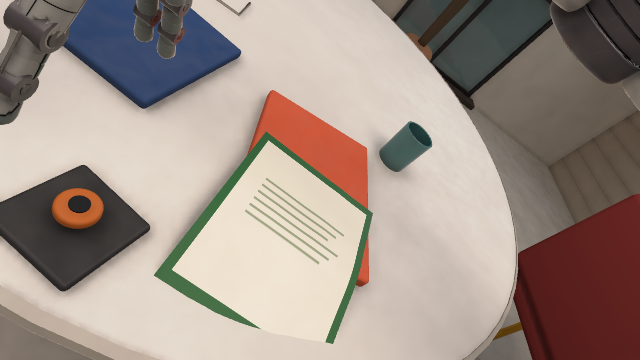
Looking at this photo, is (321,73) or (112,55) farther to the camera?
(321,73)

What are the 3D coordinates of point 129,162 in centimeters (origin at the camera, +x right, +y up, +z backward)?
(-22.4, 2.1, -43.9)

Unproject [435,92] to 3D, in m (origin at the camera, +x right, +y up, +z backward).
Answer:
(0.384, 0.291, -1.245)

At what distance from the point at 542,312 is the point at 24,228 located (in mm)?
1367

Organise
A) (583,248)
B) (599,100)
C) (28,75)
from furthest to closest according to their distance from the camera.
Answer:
(599,100) → (583,248) → (28,75)

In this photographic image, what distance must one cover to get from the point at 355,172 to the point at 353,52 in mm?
506

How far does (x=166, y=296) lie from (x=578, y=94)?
181.97 inches

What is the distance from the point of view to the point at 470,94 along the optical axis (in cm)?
401.9

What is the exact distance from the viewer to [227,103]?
23.72 inches

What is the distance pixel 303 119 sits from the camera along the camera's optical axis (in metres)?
0.661

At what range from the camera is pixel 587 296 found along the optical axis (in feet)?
3.658

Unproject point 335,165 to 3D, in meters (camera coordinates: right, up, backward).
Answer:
(0.026, 0.025, -0.638)

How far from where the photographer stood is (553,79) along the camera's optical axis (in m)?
3.821

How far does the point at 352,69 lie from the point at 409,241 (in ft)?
1.636

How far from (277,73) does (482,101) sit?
12.753ft

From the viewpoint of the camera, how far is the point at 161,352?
1.142 feet

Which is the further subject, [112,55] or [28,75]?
[112,55]

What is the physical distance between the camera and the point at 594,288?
1109mm

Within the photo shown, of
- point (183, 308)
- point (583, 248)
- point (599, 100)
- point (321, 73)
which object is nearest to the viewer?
point (183, 308)

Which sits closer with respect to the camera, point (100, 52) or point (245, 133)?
point (100, 52)

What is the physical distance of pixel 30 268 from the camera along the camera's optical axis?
1.065 ft

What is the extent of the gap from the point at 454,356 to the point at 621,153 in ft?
14.257

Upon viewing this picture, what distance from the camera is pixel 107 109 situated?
0.465 m
